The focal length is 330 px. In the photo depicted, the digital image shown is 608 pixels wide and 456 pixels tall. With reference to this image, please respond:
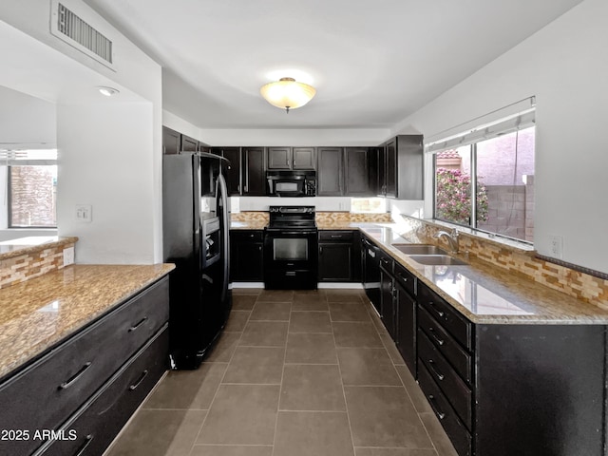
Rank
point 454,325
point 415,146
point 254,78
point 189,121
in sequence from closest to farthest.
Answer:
point 454,325 → point 254,78 → point 415,146 → point 189,121

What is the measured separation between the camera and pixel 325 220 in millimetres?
5285

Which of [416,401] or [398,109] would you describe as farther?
[398,109]

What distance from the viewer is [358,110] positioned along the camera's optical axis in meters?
3.99

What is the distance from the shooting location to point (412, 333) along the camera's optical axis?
239 centimetres

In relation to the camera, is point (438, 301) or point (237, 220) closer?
point (438, 301)

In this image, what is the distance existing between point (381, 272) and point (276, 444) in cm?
192

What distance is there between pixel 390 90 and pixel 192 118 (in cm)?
260

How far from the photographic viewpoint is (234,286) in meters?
4.88

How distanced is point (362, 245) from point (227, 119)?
2465mm

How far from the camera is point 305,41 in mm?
2152

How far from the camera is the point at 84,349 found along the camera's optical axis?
144 centimetres

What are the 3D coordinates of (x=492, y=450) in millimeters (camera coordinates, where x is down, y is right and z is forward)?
(982, 831, 1470)

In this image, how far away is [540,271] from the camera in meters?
1.97

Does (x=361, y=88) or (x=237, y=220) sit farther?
(x=237, y=220)

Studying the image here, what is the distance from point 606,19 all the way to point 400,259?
1754 millimetres

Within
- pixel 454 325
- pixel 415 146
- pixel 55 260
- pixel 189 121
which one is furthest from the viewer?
pixel 189 121

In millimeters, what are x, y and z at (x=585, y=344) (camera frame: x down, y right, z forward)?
(507, 1227, 1452)

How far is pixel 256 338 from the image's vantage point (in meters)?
3.20

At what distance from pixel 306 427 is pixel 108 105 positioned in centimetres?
253

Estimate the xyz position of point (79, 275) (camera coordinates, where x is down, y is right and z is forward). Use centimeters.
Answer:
(30, -141, 209)

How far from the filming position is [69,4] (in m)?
1.63

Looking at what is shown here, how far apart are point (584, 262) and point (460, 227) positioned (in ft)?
4.94
